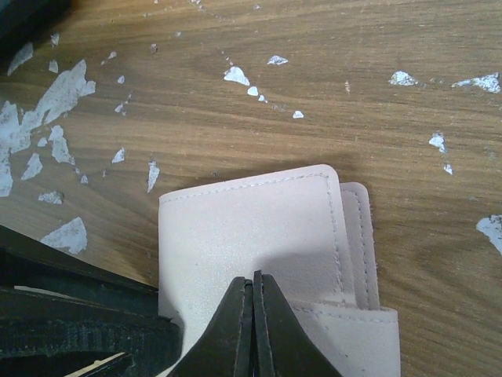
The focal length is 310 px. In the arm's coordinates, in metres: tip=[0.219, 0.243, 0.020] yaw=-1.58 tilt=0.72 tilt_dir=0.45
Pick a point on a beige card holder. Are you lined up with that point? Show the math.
Beige card holder: at (278, 224)
Spot straight below the gripper: (273, 286)
Error right in the image ≈ 0.007 m
Error up in the image ≈ 0.022 m
Image right, in the arm's axes = (cos(yaw), sin(yaw)) = (cos(-1.58), sin(-1.58)) = (-0.009, -1.000)
Image up, in the arm's axes = (-sin(yaw), cos(yaw)) = (1.000, -0.009)
Move = error right * image right + error up * image up = 0.007 * (-0.009, -1.000) + 0.022 * (1.000, -0.009) = (0.022, -0.007) m
Goal = tip + move = (0.219, 0.243) + (0.022, -0.007) = (0.241, 0.236) m
Length of the move = sqrt(0.022^2 + (-0.007)^2) = 0.023 m
Lined up (within 0.02 m)? 0.023 >= 0.02, so no
